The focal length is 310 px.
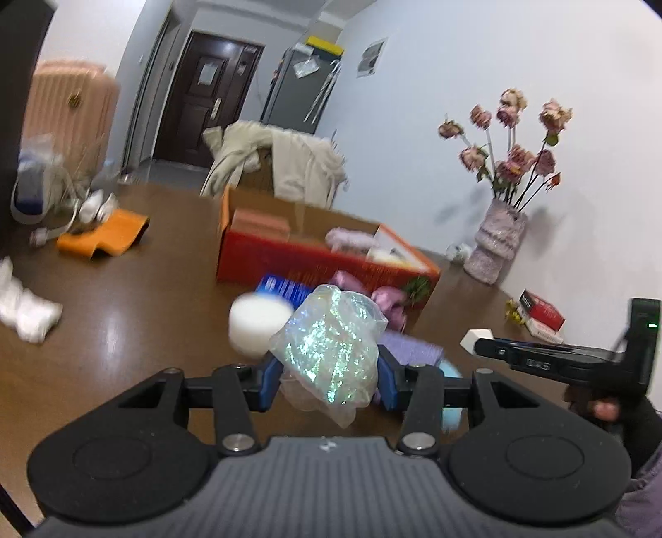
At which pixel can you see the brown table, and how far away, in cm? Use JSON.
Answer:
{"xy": [136, 331], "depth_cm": 23.4}

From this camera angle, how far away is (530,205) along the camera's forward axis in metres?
0.78

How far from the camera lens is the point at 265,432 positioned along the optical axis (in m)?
0.20

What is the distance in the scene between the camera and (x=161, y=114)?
359.0cm

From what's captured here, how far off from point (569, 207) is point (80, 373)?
1020mm

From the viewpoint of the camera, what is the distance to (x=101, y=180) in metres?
0.53

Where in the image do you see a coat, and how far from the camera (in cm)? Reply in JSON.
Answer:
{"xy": [282, 165], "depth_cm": 115.7}

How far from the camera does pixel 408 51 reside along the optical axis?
4.970 ft

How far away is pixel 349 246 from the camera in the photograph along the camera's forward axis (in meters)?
0.57

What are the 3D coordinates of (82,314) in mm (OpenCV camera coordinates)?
(-229, 36, 217)

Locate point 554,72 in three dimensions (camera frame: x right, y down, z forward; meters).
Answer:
(0.754, -0.683, 0.652)

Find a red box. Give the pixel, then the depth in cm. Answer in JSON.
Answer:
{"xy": [542, 317], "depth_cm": 60.0}

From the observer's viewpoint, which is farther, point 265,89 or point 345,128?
point 265,89

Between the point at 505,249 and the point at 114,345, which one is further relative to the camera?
the point at 505,249

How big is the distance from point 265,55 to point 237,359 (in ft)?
15.81

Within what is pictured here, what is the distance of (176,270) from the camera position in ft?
1.13

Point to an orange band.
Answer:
(104, 235)

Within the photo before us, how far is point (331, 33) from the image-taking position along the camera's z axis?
287.5cm

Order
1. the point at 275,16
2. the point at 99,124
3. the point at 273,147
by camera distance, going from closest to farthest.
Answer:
the point at 99,124 → the point at 273,147 → the point at 275,16

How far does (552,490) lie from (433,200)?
4.276 feet

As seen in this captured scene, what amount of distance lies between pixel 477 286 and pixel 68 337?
0.85m

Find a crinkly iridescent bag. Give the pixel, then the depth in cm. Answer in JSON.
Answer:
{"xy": [327, 348], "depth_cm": 13.3}
